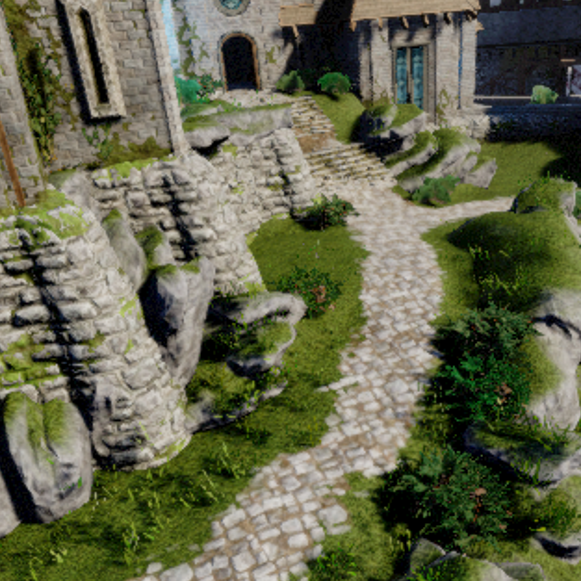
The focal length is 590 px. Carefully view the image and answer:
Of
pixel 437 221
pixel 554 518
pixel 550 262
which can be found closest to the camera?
pixel 554 518

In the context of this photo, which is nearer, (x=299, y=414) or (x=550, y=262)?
(x=299, y=414)

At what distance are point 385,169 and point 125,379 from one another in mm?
18679

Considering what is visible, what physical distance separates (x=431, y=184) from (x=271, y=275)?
10.2m

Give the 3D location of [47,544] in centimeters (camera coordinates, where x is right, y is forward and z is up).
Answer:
(-422, 1040, -447)

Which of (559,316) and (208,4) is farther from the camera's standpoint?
(208,4)

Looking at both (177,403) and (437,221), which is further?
(437,221)

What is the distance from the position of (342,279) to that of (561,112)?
75.8 ft

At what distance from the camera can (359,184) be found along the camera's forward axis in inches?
1029

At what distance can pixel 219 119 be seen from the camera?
21.7 metres

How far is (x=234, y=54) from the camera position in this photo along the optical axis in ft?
121

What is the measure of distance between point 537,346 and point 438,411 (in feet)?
11.3

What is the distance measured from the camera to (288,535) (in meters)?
9.90

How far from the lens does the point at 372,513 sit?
34.2 ft

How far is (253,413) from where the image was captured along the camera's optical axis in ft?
43.5

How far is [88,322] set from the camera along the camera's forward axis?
11.2m

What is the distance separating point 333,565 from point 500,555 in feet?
9.37

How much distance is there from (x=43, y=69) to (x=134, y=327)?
6.06 metres

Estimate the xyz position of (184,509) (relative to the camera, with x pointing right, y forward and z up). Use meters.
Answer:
(-1.92, 10.84, -4.05)

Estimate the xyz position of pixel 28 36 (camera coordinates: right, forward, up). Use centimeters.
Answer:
(-543, 1298, 527)

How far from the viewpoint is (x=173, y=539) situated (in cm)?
1027

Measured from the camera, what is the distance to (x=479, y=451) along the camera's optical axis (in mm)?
11115

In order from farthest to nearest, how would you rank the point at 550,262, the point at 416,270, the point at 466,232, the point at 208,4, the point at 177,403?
the point at 208,4 → the point at 466,232 → the point at 416,270 → the point at 550,262 → the point at 177,403
